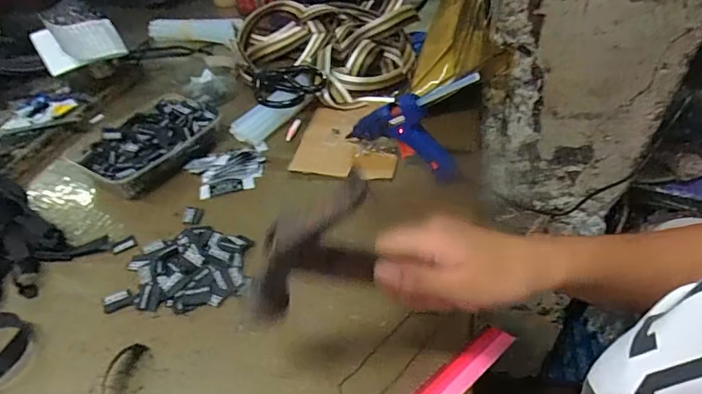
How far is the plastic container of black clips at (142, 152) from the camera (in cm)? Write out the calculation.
Opposite edges: (91, 177), (219, 111)
Real span ~ 18.4 cm
Apparent span = sqrt((219 - 91)**2 + (177 - 111)**2) = 144 px
Focal length ~ 440 px
Depth = focal length * real span / apparent span = 440 * 18.4 / 144 = 56.2 cm
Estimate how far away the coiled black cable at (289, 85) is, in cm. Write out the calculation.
Opposite edges: (253, 90), (325, 80)
Real span ~ 10.2 cm
Apparent span = sqrt((325 - 253)**2 + (90 - 80)**2) = 73 px
Depth = focal length * real span / apparent span = 440 * 10.2 / 73 = 61.5 cm
